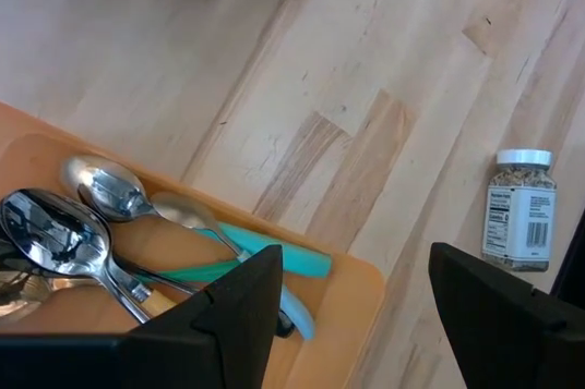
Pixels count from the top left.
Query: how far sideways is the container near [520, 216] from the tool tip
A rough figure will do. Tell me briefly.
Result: For the container near [520, 216]: 6in to the right.
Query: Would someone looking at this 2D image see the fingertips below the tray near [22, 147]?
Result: Yes.
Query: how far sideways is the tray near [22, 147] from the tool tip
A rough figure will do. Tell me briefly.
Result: For the tray: 8in to the left.
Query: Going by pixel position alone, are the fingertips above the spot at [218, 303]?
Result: Yes.
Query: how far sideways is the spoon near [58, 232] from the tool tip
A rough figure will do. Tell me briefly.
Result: For the spoon near [58, 232]: 6in to the left.
